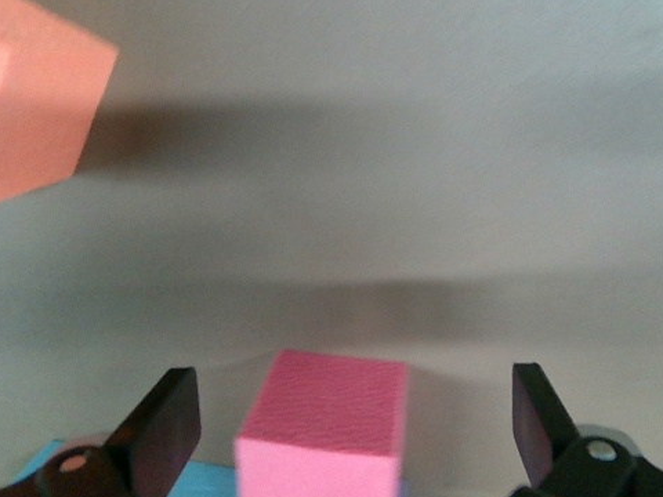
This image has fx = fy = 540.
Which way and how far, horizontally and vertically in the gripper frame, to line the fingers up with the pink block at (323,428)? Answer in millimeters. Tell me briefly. It's 14 mm to the left and 37 mm down.
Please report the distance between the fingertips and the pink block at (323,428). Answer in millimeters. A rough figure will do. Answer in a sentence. The pink block at (323,428) sits 49 mm from the gripper's fingertips.
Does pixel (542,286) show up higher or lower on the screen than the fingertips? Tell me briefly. Pixel (542,286) is higher in the camera image.
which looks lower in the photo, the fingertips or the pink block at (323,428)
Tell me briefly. The pink block at (323,428) is lower in the photo.
